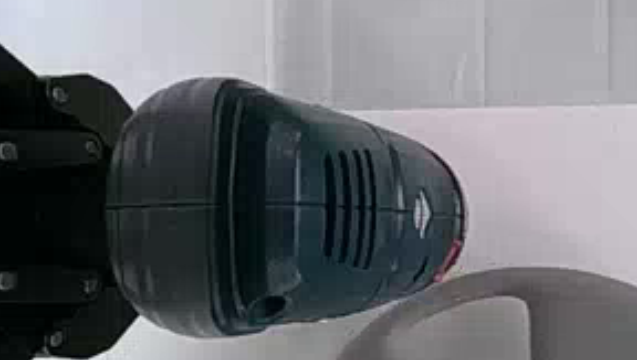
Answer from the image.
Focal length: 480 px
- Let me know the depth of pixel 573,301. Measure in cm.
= 23.4
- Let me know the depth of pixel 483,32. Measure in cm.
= 89.5
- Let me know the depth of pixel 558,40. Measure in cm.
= 87.6
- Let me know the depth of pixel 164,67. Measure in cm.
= 49.2
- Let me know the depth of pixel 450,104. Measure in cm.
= 90.0
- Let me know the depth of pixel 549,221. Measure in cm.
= 31.8
